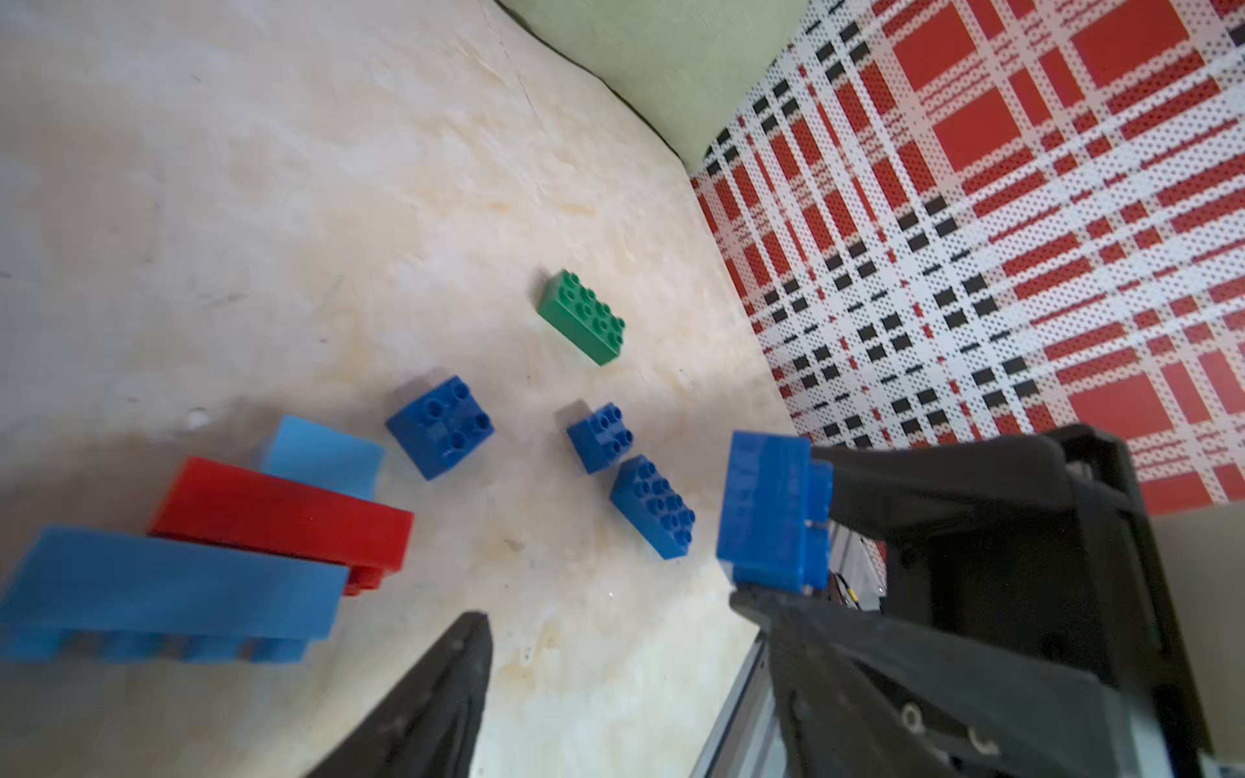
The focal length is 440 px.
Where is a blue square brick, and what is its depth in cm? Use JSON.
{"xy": [770, 512], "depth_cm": 10.4}
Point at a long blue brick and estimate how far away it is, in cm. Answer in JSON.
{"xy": [653, 509], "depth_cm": 28.1}
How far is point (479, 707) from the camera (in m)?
0.09
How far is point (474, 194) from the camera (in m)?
0.29
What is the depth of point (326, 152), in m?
0.22
